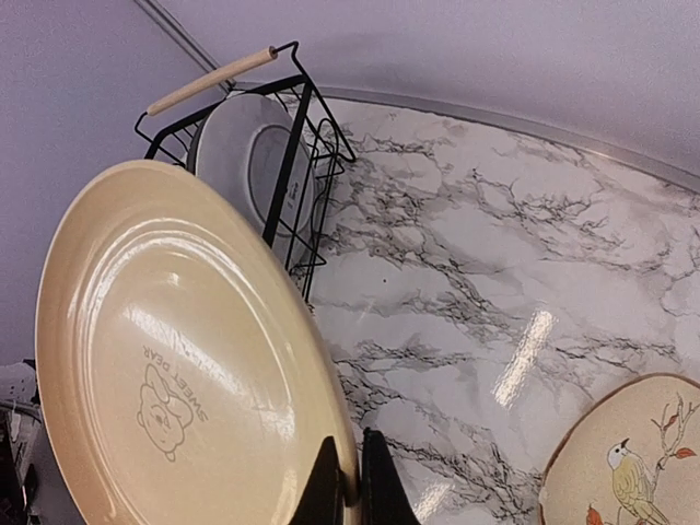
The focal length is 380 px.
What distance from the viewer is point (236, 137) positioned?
0.35 metres

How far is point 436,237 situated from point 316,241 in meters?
0.16

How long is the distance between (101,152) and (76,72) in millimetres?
193

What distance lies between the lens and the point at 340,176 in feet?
1.73

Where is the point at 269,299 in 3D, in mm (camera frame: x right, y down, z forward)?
(-20, 11, 106)

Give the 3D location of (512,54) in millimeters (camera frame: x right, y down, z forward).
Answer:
(190, -228, 347)

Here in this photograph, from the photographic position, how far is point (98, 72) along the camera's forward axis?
627 millimetres

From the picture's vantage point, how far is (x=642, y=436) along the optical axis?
230 mm

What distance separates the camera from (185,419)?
129 millimetres

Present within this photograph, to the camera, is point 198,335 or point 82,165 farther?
point 82,165

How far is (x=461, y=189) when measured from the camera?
42.9 cm

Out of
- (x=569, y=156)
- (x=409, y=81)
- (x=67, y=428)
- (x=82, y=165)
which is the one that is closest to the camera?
(x=67, y=428)

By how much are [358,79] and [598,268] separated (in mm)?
461

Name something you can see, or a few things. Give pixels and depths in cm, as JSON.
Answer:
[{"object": "large cream plate", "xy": [175, 350], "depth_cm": 13.1}]

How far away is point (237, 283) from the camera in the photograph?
0.11 meters

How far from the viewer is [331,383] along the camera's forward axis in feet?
0.27

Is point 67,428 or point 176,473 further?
point 67,428

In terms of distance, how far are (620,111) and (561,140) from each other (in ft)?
0.29
